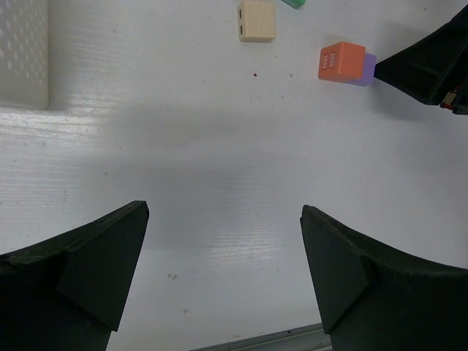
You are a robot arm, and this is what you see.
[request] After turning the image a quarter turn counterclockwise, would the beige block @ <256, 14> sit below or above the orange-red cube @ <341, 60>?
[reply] below
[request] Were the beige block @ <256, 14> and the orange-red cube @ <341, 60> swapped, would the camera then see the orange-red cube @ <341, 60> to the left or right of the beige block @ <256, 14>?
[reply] left
